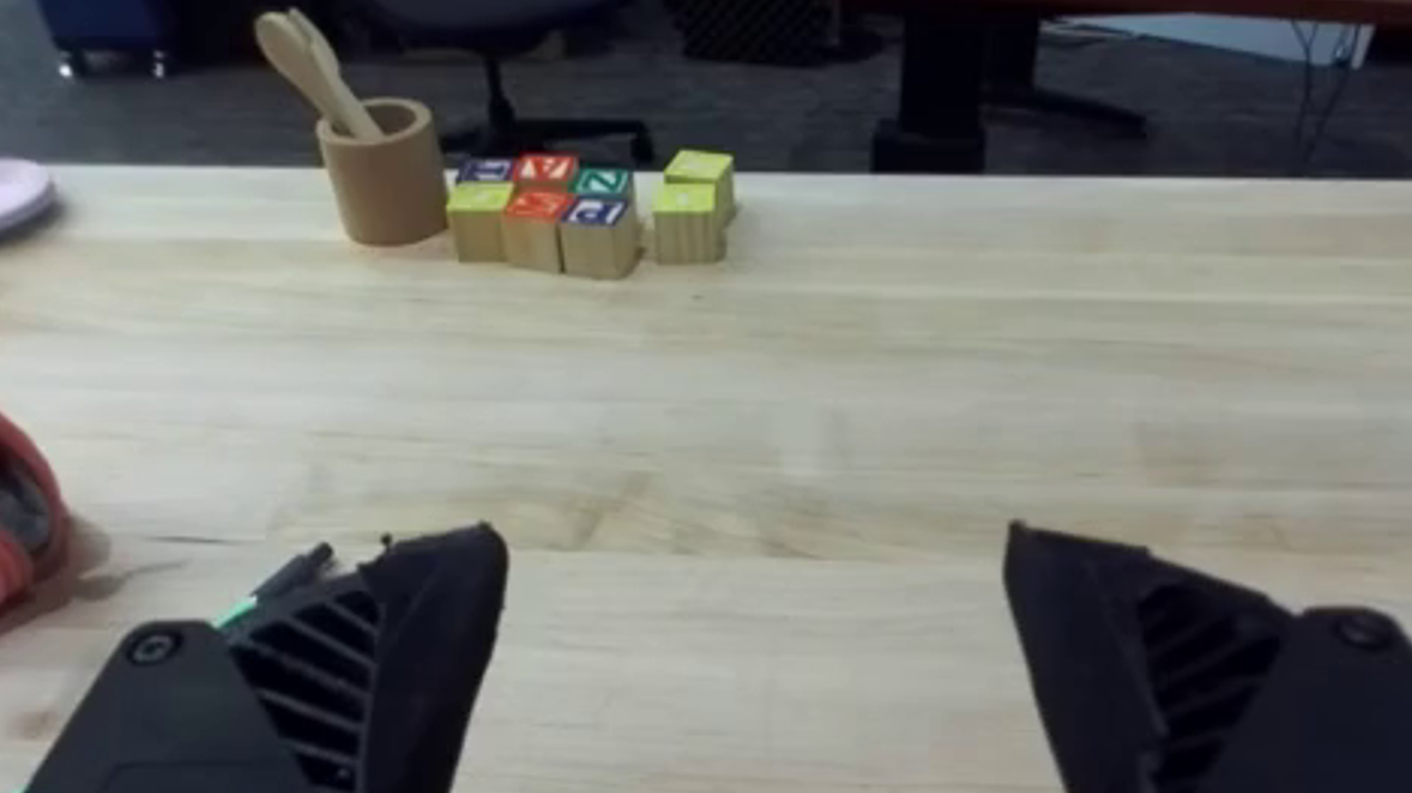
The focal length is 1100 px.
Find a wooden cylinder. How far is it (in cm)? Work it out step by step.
Position in the image: (384, 170)
Endpoints: (369, 100), (400, 241)
Apparent size = √((400 − 369)² + (241 − 100)²) = 144 px
Actual size ≈ 7.7 cm
Depth = focal length × actual size ÷ apparent size = 1100 × 7.7 ÷ 144 = 58.8 cm
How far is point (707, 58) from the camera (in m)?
3.17
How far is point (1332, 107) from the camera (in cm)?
270.1
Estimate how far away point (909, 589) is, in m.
0.39
